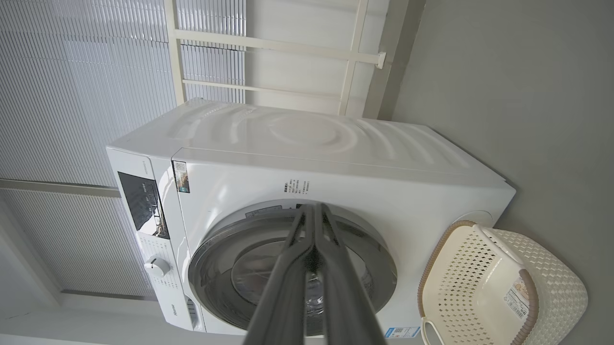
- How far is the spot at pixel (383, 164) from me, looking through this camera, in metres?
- 0.497 m
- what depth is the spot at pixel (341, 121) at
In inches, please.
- 29.9 in
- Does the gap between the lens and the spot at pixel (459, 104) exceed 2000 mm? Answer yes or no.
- no
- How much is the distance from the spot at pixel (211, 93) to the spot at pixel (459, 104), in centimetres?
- 117.0 cm
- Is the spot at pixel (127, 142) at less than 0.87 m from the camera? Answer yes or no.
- yes
